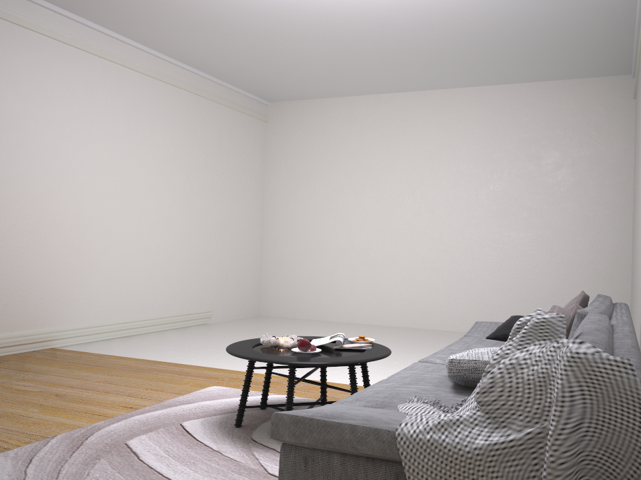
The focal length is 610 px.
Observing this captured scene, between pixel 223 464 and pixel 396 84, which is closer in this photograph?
pixel 223 464

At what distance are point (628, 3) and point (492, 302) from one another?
153 inches

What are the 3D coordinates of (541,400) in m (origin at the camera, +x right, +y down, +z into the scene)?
(0.59, 0.43, 1.62)

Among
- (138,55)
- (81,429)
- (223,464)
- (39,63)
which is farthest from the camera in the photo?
(138,55)

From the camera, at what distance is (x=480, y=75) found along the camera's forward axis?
24.3 ft

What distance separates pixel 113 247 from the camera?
6.62m

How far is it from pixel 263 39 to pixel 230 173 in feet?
7.97

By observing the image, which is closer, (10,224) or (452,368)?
(452,368)

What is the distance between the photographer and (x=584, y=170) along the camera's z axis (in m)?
7.29

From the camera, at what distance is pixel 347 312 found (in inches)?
340

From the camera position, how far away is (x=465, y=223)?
792cm

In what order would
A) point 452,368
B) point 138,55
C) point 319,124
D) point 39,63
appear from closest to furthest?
1. point 452,368
2. point 39,63
3. point 138,55
4. point 319,124

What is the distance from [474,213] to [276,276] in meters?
3.07

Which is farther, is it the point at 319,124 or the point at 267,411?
the point at 319,124

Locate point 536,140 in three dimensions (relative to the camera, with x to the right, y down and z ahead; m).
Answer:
(2.71, -1.25, 7.55)

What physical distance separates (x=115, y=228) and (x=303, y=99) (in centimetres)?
360

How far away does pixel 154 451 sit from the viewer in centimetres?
300

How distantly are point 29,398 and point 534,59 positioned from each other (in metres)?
5.85

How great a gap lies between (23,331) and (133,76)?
293cm

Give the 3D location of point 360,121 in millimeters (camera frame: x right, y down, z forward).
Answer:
(567, -1668, 8627)

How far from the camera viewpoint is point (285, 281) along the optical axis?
909cm

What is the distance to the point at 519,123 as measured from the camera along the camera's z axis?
765 cm

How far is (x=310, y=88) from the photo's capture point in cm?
840
